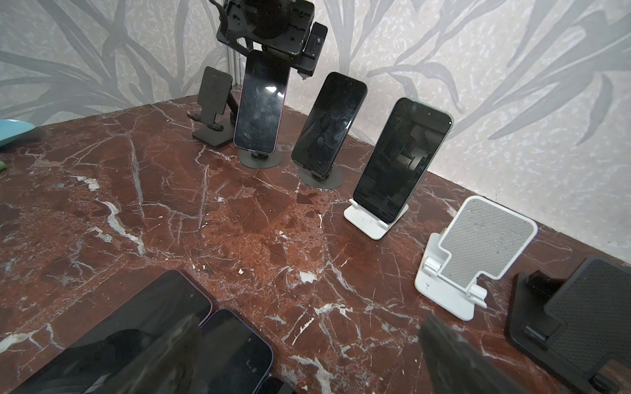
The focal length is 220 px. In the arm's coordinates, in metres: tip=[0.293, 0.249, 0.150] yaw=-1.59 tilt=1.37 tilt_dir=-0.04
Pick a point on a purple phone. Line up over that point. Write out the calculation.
Purple phone: at (261, 102)
Spot straight below the gripper: below the image
Gap right in the image ≈ -0.079 m
Gap up in the image ≈ 0.334 m
Image right, in the arm's axes = (cos(yaw), sin(yaw)) = (cos(-1.59), sin(-1.59)) = (-0.019, -1.000)
Image up, in the arm's axes = (-sin(yaw), cos(yaw)) = (1.000, -0.019)
Move = gap right × image right + gap up × image up = -0.079 × (-0.019, -1.000) + 0.334 × (1.000, -0.019) = (0.336, 0.073) m
Target = tip + move = (0.293, 0.249) + (0.336, 0.073) = (0.629, 0.322) m
Distance to move = √(0.336² + 0.073²) = 0.344 m
Lined up before the move (within 0.02 m)? 0.344 ≥ 0.02, so no
